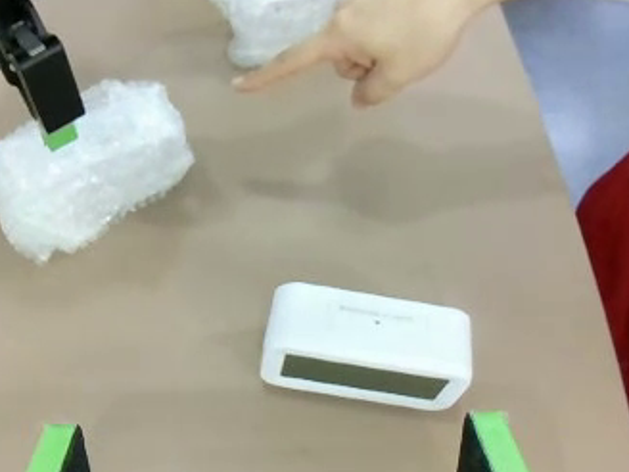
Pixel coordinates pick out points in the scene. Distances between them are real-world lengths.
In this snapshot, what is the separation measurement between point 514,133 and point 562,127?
1.40 metres

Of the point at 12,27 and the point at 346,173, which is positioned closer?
the point at 12,27

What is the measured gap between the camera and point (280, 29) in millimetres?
606

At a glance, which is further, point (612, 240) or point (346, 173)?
point (612, 240)

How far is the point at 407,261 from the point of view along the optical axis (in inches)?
21.68

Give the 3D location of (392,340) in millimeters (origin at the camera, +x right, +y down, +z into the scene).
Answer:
(49, 66, 435)

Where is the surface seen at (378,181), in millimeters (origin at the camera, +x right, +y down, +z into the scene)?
(55, -46, 587)

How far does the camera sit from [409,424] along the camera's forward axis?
0.48 m

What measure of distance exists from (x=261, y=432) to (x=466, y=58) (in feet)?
1.40

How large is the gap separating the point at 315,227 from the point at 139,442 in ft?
0.71

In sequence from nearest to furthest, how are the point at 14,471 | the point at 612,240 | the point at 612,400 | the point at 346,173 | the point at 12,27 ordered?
1. the point at 12,27
2. the point at 14,471
3. the point at 612,400
4. the point at 346,173
5. the point at 612,240

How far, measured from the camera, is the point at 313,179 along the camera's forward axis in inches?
22.85

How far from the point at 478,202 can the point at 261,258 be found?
0.20 meters

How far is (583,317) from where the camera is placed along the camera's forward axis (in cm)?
54.3

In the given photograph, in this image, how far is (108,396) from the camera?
46.2 centimetres

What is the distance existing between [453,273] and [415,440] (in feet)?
0.47

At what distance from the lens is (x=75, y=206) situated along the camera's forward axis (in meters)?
0.47

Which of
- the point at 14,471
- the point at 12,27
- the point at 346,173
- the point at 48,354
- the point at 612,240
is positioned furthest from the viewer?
the point at 612,240

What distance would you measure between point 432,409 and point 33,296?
304 mm

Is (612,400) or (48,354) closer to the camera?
(48,354)

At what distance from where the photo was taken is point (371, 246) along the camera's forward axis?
553mm

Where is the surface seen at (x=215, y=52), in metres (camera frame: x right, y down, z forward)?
(-0.092, -0.174, 0.643)

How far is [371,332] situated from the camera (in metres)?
0.44
